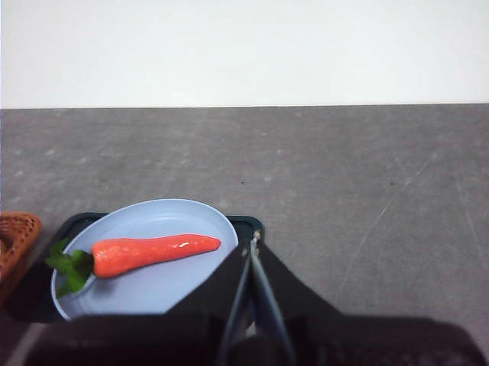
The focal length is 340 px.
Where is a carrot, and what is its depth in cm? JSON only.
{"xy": [153, 254], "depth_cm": 38.2}
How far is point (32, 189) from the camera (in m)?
0.541
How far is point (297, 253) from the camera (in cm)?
41.5
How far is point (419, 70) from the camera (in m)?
0.705
